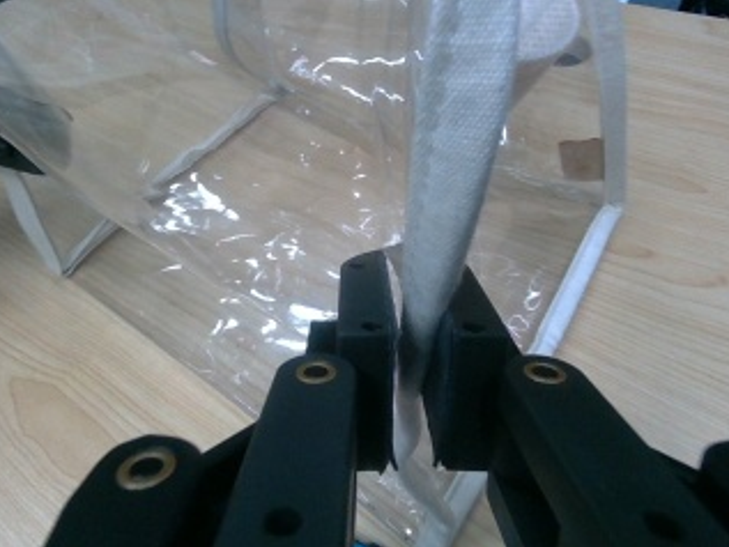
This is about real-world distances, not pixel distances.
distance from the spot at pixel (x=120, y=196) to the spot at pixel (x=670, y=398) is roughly 12.3 inches
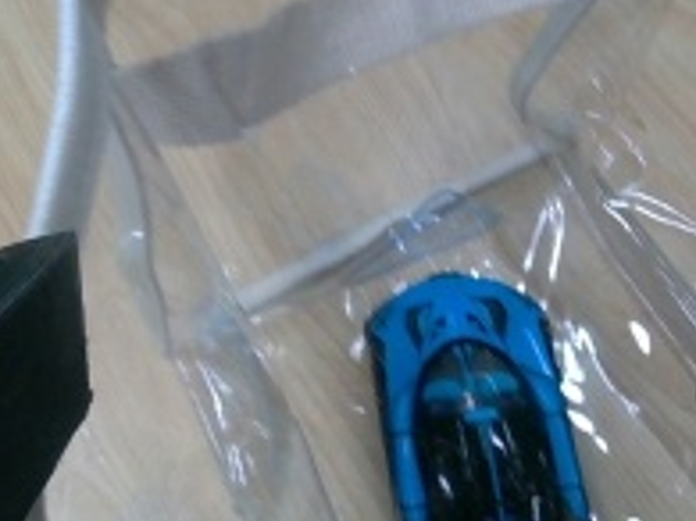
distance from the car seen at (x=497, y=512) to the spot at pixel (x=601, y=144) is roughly 6.9 inches
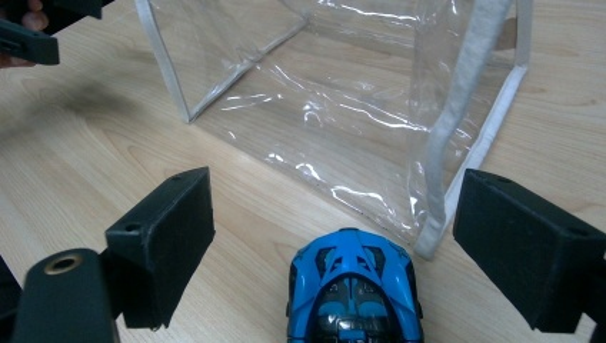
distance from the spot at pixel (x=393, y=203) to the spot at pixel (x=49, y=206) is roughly 11.3 inches
